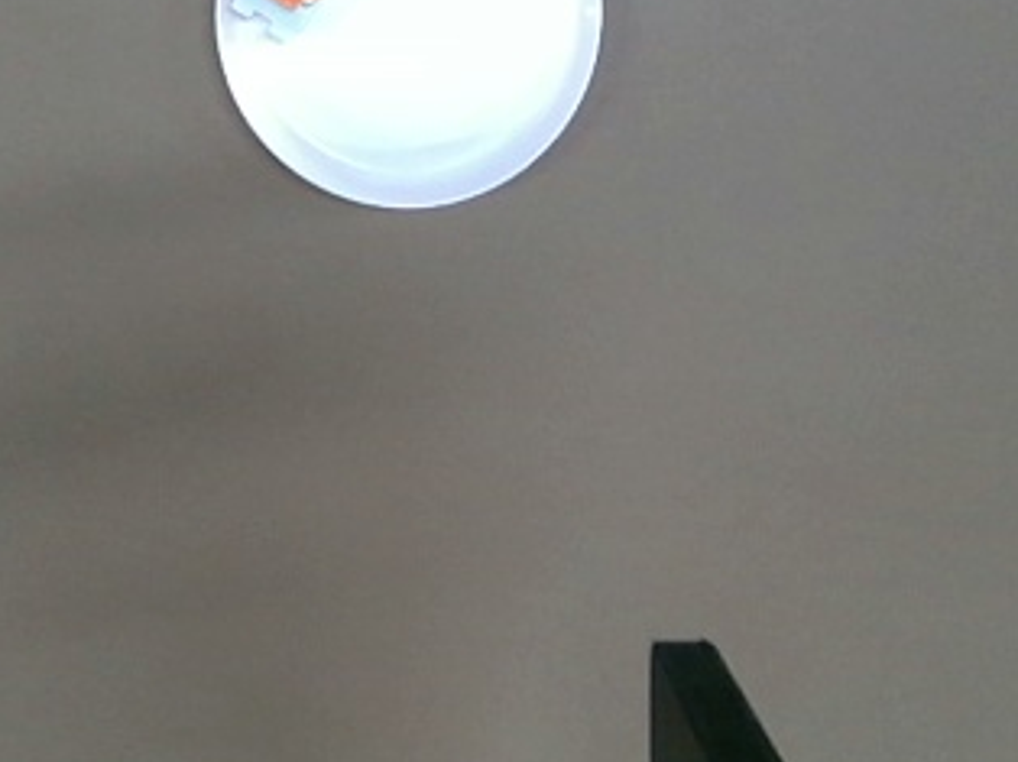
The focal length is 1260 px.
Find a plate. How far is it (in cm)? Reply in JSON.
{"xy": [432, 76], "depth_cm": 61.5}
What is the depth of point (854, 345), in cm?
63.8
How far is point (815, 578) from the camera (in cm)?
66.1
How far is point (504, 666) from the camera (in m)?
0.675
